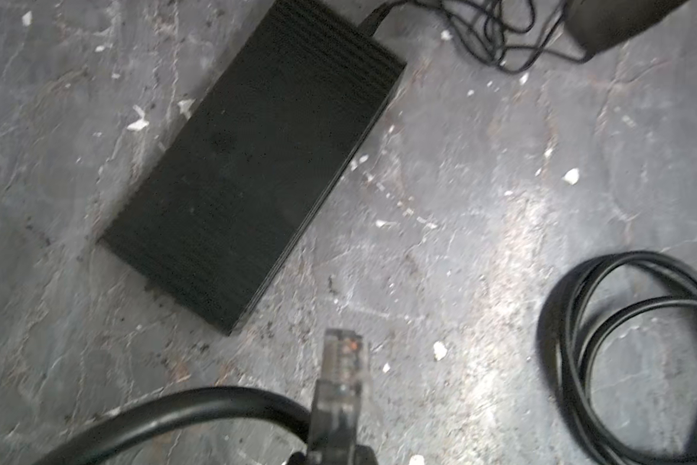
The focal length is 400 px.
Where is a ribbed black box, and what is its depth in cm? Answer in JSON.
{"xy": [208, 228], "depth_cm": 16.7}
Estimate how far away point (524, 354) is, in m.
0.197
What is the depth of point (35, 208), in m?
0.189
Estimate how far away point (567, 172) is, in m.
0.211
